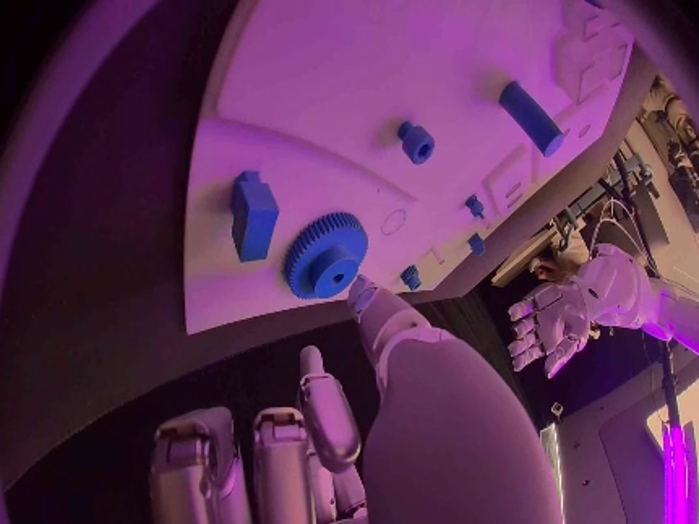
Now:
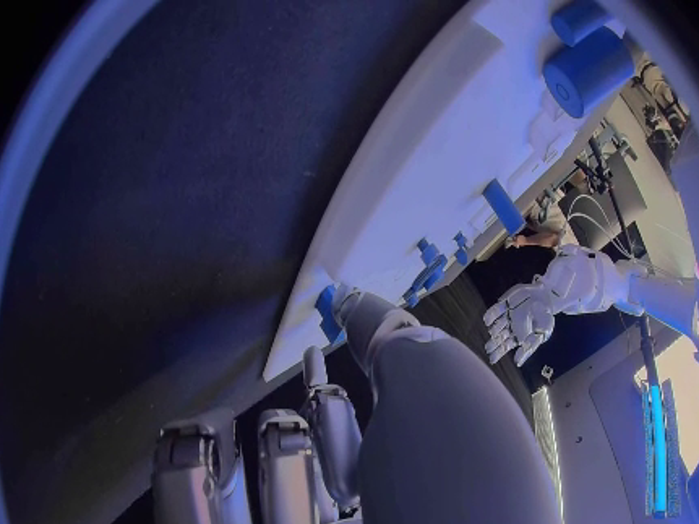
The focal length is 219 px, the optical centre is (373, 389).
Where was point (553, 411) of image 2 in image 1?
[561, 452]
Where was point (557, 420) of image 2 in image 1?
[563, 462]
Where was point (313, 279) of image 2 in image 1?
[227, 147]
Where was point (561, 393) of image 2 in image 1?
[570, 433]
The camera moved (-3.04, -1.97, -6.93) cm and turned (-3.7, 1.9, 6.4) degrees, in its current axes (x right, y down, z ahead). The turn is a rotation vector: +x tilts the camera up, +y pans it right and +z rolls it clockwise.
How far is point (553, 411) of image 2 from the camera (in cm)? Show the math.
Same point in image 1: (561, 452)
Lens distortion: too large to triangulate
Estimated depth ≈ 222.1 cm
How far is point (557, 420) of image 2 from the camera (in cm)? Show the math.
Same point in image 1: (563, 462)
Lens distortion: too large to triangulate
Estimated depth ≈ 206.1 cm
